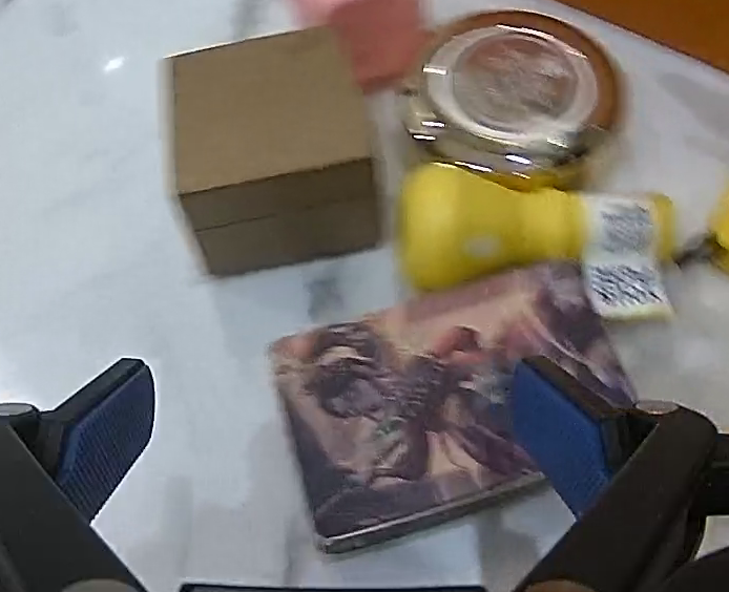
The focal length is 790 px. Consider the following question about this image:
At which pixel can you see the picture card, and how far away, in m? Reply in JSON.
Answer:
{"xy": [414, 409], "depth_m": 0.194}

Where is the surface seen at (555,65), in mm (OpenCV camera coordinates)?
(62, -73, 240)

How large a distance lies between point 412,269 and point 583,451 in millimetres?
110

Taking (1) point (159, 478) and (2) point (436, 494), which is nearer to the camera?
(2) point (436, 494)

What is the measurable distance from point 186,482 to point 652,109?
0.20m

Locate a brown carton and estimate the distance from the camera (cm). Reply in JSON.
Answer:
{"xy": [272, 163], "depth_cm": 20.8}

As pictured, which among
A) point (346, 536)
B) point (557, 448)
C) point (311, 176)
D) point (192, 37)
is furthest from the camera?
point (192, 37)

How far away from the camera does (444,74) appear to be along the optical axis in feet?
0.79

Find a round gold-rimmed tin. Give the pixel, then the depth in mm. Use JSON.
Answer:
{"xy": [514, 94], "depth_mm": 236}

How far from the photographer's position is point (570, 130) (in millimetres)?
228

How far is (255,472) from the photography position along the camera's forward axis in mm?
213

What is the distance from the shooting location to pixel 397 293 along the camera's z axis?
237 millimetres

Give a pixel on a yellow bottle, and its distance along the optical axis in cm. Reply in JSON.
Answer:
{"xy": [524, 226], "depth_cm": 21.1}

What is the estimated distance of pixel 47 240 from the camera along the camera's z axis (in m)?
0.26

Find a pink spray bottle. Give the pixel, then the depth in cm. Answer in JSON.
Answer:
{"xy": [356, 0], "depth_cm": 24.2}

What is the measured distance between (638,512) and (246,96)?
176mm

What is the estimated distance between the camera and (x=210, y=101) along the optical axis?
0.725ft

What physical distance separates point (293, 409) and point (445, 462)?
0.04m

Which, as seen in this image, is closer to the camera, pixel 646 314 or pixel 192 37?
pixel 646 314

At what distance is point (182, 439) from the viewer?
8.64 inches

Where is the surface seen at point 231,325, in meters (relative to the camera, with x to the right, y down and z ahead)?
(-0.040, 0.009, 0.236)

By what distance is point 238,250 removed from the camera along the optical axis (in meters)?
0.23
